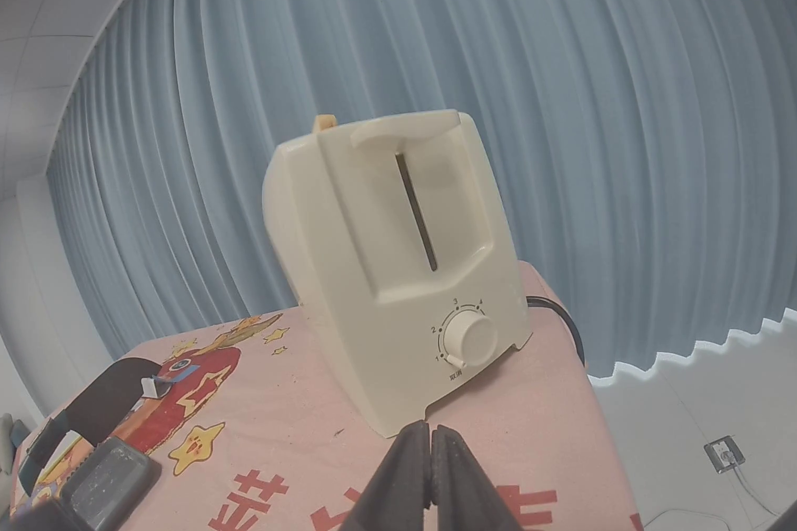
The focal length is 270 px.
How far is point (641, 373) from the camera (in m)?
0.920
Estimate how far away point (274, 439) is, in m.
0.161
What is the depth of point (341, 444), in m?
0.147
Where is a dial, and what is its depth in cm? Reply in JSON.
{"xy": [470, 333], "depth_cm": 13.6}
